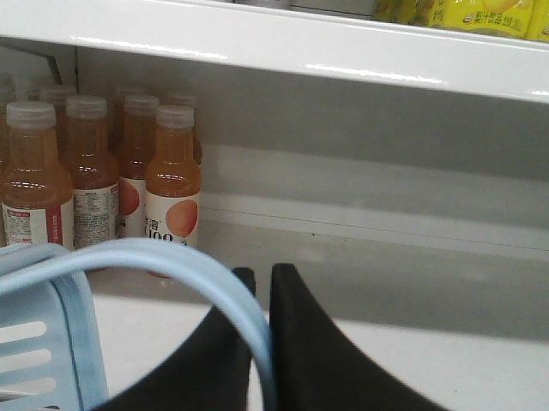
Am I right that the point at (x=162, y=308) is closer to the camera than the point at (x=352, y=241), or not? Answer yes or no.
yes
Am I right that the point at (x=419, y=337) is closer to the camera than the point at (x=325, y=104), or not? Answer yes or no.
yes
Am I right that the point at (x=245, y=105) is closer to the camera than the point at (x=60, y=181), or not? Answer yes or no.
no
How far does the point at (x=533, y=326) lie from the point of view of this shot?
51.2 centimeters
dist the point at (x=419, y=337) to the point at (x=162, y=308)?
28.5 centimeters
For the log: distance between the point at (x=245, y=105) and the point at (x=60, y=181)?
27.9 centimeters
